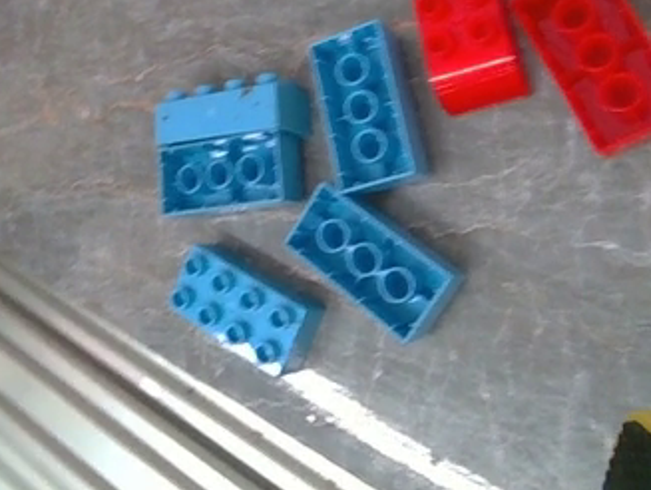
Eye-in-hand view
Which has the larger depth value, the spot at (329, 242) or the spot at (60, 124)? spot at (60, 124)
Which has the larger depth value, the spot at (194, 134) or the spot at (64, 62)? spot at (64, 62)
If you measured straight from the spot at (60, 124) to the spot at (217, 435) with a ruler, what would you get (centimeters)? 18.5
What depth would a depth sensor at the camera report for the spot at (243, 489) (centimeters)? 36.0
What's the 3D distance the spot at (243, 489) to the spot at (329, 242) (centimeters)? 12.4
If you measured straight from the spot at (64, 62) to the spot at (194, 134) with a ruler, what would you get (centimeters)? 12.8
